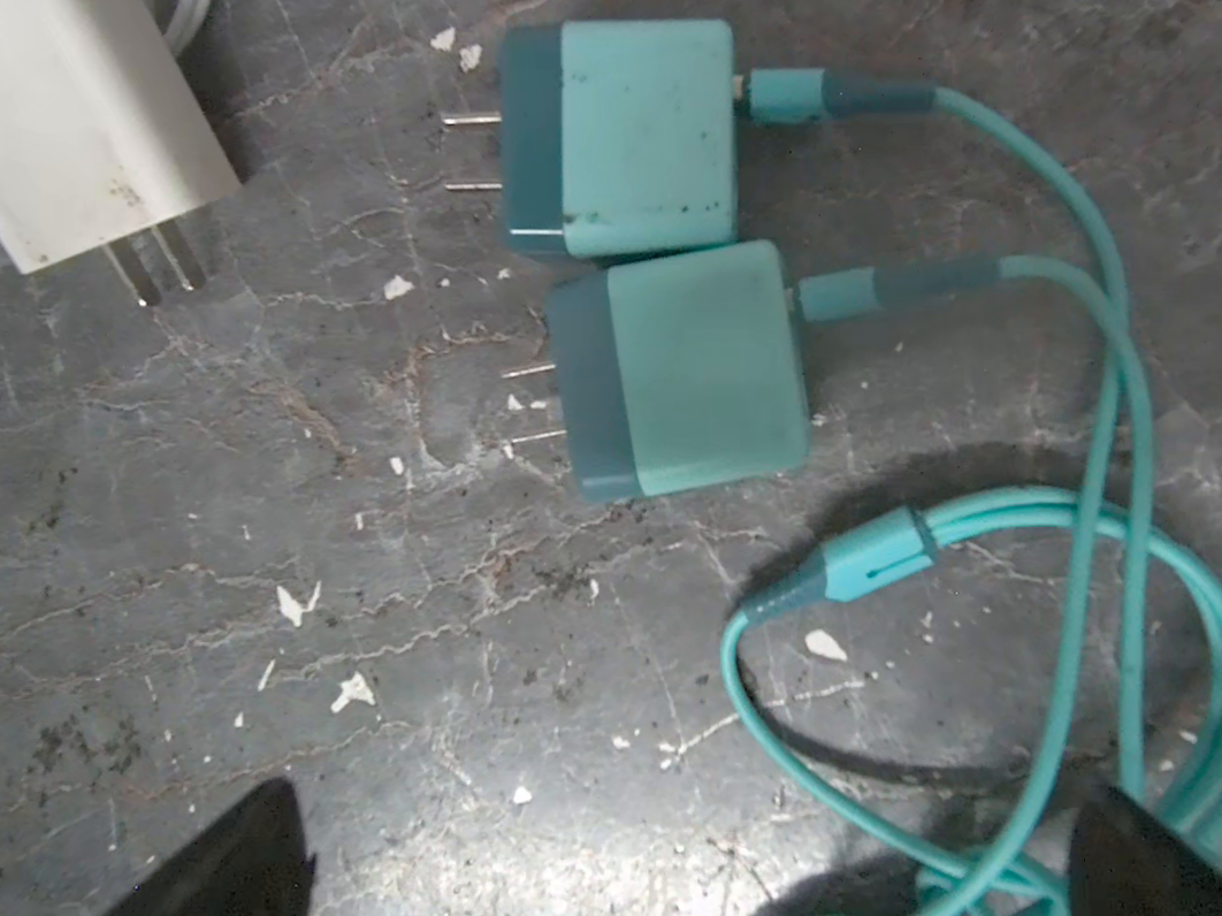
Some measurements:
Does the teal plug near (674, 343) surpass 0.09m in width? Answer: No.
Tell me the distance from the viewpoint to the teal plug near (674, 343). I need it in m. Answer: 0.144m.
